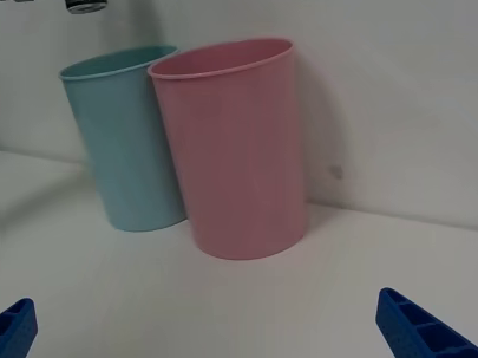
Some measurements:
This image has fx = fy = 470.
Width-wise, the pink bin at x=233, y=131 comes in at one hundred forty-one millimetres.
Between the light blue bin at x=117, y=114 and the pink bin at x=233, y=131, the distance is one hundred sixty-four millimetres.
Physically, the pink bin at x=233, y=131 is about two hundred sixty-four millimetres in length.
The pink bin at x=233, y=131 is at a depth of four hundred sixty millimetres.
